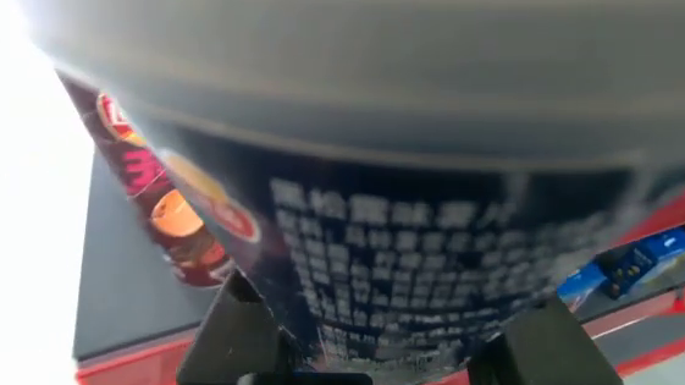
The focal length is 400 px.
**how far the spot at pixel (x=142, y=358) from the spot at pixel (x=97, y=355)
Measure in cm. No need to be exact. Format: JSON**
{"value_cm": 3}

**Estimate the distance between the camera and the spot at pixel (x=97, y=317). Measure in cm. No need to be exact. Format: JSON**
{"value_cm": 27}

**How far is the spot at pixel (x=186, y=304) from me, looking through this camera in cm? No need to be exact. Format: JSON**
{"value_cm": 28}

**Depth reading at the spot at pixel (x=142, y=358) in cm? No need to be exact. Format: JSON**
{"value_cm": 26}

